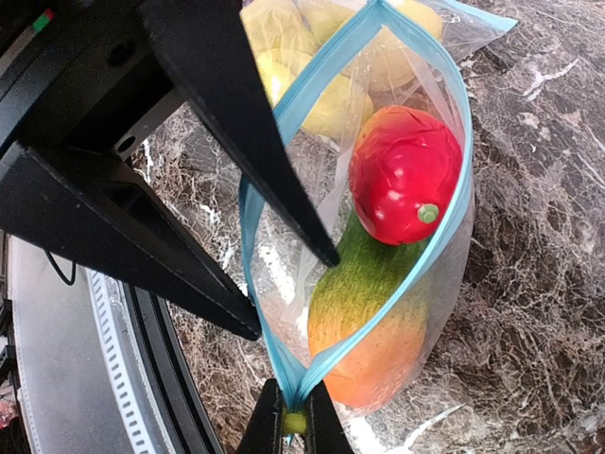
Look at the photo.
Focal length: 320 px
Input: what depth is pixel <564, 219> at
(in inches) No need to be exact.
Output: 6 in.
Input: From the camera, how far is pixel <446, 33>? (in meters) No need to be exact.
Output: 0.20 m.
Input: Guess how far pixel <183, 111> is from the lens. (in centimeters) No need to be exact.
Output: 35 cm.
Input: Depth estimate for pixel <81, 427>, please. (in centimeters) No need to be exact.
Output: 31 cm.
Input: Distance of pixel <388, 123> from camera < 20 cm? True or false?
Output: True.
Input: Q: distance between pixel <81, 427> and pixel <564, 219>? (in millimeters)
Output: 542 mm.
